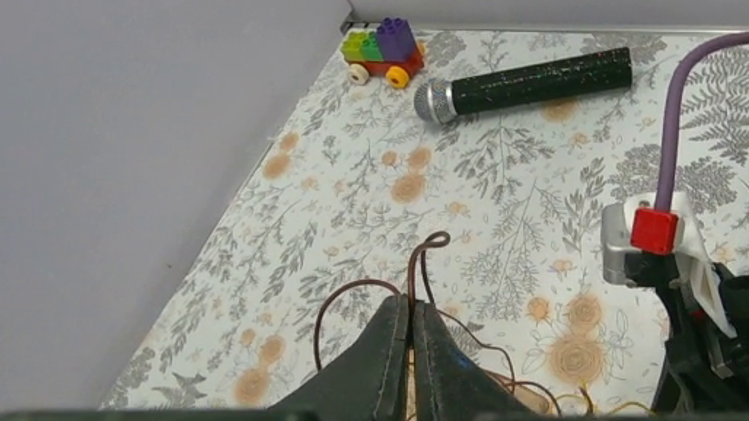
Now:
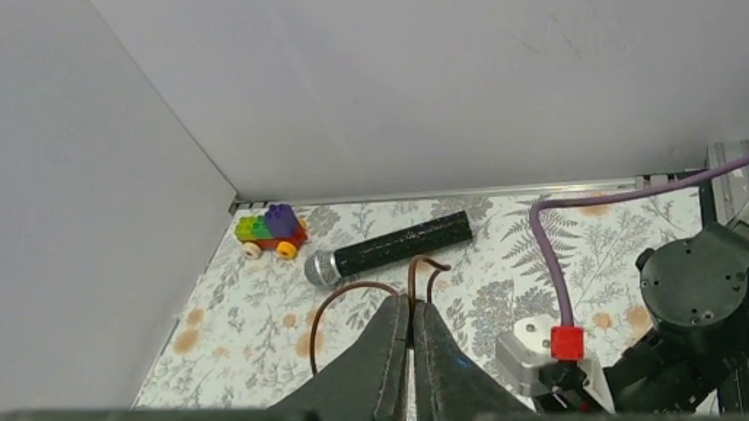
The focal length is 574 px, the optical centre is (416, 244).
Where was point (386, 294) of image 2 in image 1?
[508, 143]
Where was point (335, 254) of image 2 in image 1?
[453, 85]
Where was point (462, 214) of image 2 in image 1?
[624, 52]
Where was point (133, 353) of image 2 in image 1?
[220, 170]
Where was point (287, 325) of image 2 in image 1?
[386, 163]
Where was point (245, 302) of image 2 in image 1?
[344, 131]
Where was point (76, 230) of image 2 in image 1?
[163, 18]
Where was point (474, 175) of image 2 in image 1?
[647, 6]
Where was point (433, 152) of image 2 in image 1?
out of view
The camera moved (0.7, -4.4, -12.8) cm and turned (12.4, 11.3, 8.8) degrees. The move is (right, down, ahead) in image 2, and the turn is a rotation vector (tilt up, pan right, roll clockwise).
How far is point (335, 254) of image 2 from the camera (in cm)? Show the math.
In image 1: (453, 85)
Lens distortion: small
With the camera's turn undone = (453, 85) rotated by (-12.4, -11.3, -8.8) degrees = (325, 217)
Shift in y = 217 - 254 = -37 px
Pixels from centre = 217 - 244 = -27 px
Depth = (focal length * move down - pixels from centre * move ahead) / shift = (574 * (-4.4) - (-27) * (-12.8)) / (-37) = (-2525.6 - 345.6) / (-37) = -2871.2 / (-37) = 77.6 cm
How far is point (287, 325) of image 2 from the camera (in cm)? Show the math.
In image 1: (386, 163)
Lens distortion: small
With the camera's turn undone = (386, 163) rotated by (-12.4, -11.3, -8.8) degrees = (267, 302)
Shift in y = 302 - 325 = -23 px
Pixels from centre = 302 - 244 = 58 px
Depth = (focal length * move down - pixels from centre * move ahead) / shift = (574 * (-4.4) - 58 * (-12.8)) / (-23) = (-2525.6 - (-742.4)) / (-23) = -1783.2 / (-23) = 77.5 cm
